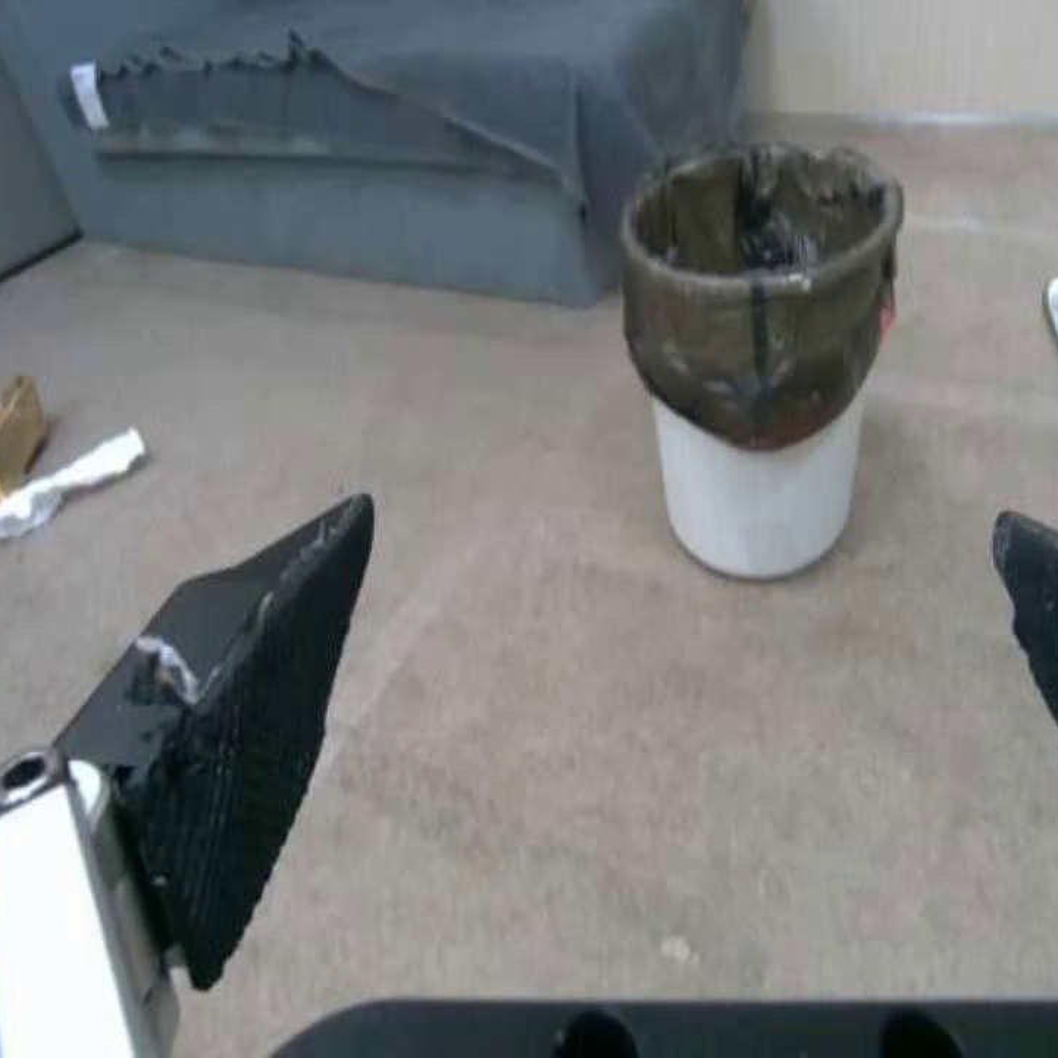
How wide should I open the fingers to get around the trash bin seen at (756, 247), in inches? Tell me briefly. The true width of the trash bin seen at (756, 247) is 8.5in.
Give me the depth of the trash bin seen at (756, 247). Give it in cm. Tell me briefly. From the lens, the trash bin seen at (756, 247) is about 76.4cm away.
